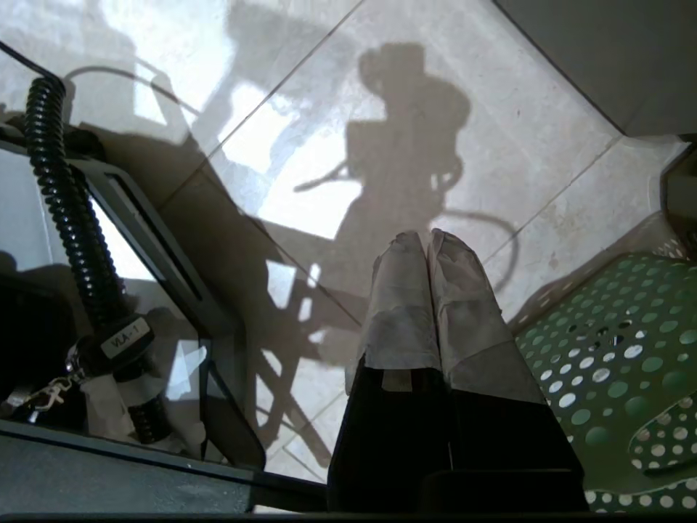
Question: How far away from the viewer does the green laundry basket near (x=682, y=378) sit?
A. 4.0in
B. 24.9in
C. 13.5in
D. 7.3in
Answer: C

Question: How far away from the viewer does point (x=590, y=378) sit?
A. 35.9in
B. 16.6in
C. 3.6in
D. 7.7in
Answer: B

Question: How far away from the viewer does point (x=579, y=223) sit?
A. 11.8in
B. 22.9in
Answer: B

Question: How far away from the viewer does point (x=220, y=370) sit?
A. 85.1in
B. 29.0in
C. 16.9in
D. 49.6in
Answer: C

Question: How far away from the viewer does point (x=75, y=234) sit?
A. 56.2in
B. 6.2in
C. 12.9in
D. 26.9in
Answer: C

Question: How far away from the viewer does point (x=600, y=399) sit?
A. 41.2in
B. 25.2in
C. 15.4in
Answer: C

